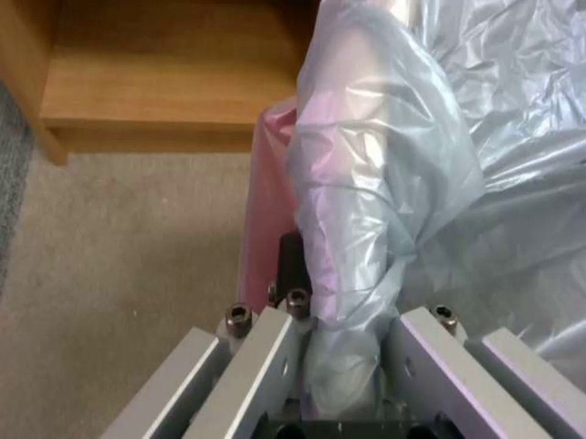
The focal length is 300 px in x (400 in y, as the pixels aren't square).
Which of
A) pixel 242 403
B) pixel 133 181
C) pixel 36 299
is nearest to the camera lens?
pixel 242 403

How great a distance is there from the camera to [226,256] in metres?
0.417

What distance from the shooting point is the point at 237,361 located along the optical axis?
7.8cm

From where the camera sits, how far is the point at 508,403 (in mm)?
64

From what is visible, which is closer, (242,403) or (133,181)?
(242,403)

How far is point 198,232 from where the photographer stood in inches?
16.50

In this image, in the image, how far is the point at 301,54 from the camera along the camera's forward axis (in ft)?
1.594

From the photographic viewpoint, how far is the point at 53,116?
1.161ft

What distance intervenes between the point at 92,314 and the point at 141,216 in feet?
0.354

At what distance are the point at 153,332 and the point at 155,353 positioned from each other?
0.062ft

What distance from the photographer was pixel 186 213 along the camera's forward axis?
0.424 m

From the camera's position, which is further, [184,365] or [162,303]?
[162,303]

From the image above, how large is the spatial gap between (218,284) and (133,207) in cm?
14.1

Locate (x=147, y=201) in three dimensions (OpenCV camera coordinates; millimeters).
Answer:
(-202, -19, 416)

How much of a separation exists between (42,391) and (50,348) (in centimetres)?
3.3

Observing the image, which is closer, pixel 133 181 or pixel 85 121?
pixel 85 121

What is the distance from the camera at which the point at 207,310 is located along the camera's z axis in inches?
15.21

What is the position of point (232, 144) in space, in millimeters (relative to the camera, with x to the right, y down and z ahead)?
(-90, -85, 453)

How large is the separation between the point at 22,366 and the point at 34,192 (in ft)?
0.539

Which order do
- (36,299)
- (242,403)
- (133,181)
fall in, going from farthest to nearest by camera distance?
(133,181) → (36,299) → (242,403)

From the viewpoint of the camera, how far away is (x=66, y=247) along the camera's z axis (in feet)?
1.223

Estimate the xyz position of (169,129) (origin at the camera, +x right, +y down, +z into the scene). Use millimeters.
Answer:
(-163, -89, 397)

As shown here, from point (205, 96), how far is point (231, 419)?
0.401 meters
